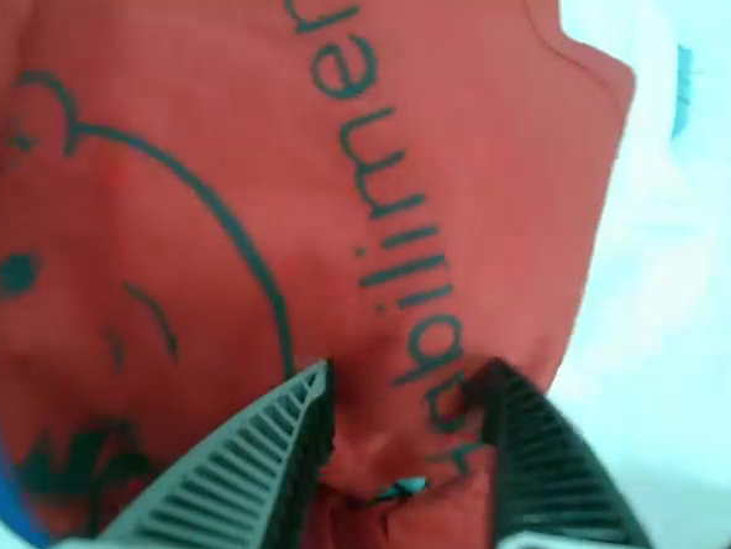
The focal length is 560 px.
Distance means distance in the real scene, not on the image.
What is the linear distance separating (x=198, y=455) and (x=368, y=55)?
107mm

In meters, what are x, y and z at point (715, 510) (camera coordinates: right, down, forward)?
(0.141, 0.095, 0.224)

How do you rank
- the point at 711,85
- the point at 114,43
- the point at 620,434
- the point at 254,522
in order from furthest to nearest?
the point at 620,434 → the point at 711,85 → the point at 114,43 → the point at 254,522

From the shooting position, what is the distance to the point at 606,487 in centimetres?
8.7

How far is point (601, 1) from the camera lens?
16.5cm

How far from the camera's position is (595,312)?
0.202 meters

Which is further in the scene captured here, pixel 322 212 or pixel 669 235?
pixel 669 235

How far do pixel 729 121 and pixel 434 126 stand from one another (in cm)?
10.2

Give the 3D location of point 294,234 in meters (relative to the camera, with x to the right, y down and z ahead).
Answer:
(-0.019, -0.010, 0.146)

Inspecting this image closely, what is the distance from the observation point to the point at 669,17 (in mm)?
170

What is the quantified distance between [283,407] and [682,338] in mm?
158

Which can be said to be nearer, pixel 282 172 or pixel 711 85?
pixel 282 172

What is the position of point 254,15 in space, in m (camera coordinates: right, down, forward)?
(-0.029, -0.069, 0.149)

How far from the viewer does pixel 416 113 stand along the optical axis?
0.148m

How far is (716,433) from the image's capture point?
213 mm

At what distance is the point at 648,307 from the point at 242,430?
0.159 metres

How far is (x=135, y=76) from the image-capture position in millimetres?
139

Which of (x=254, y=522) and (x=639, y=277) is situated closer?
(x=254, y=522)

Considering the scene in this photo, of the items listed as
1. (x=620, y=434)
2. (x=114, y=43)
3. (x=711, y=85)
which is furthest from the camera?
(x=620, y=434)

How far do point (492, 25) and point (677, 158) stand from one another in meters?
0.081

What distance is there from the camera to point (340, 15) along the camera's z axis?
0.482ft

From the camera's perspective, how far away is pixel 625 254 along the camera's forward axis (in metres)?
0.192

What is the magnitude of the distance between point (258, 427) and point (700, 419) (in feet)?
0.603
